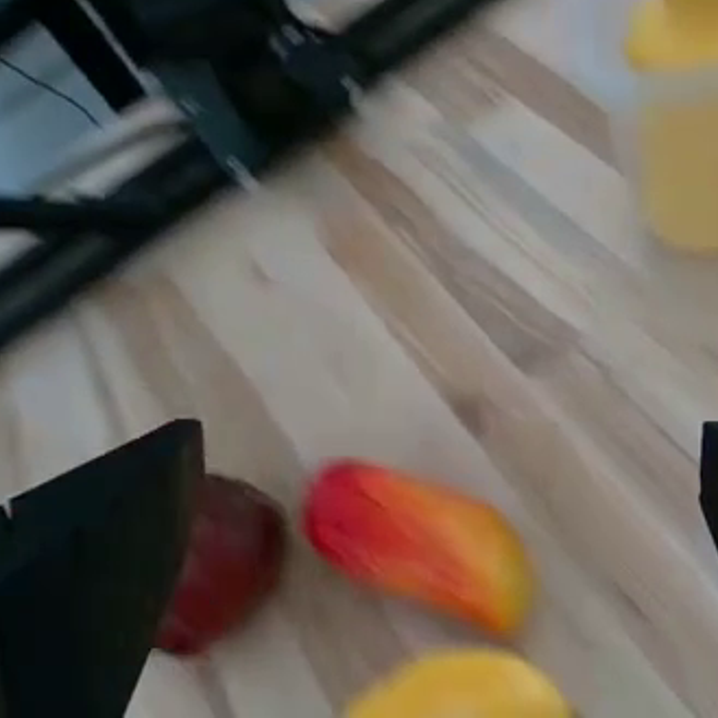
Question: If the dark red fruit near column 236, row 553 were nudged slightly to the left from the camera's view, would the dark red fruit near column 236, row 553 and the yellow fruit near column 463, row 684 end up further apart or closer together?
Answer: Further apart

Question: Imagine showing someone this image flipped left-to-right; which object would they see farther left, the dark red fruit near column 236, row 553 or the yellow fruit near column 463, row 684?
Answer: The yellow fruit

